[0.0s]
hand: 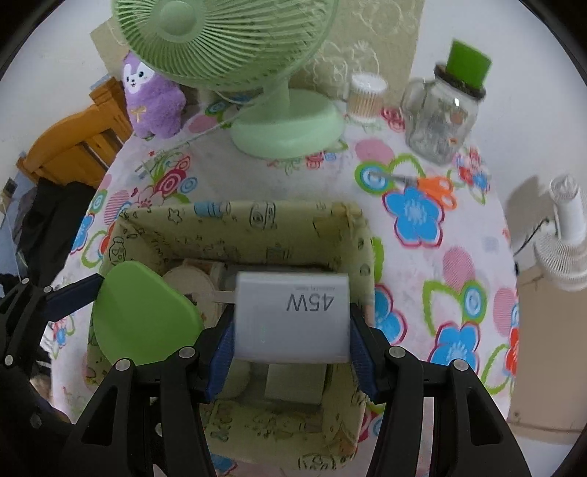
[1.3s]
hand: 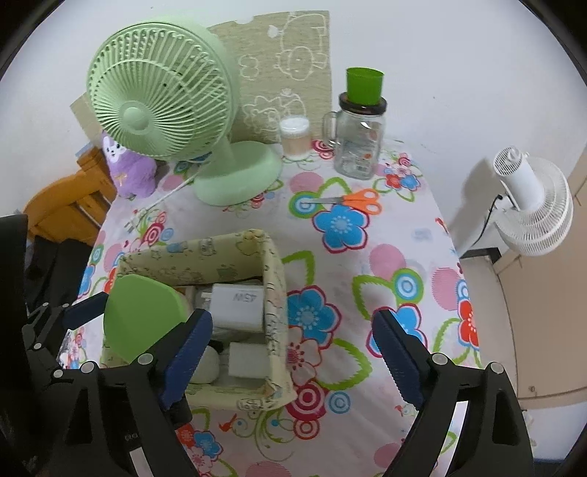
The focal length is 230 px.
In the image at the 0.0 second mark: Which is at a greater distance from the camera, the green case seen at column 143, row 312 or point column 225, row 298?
Point column 225, row 298 is further away.
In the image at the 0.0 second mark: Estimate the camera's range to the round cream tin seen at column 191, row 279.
181 millimeters.
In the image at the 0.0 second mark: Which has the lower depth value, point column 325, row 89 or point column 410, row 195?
Point column 410, row 195, by the look of it.
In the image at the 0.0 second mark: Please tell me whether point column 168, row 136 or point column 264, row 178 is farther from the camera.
Point column 168, row 136, I'd say.
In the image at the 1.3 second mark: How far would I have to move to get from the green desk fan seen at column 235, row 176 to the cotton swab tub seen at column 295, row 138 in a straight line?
They're about 127 millimeters apart.
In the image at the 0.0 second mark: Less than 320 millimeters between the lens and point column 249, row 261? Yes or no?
yes
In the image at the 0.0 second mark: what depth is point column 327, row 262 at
189 millimeters or so.
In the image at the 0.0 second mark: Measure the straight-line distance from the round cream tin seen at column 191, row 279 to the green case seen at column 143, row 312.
Approximately 76 millimeters.
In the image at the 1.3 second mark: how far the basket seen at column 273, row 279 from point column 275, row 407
That's roughly 107 millimeters.
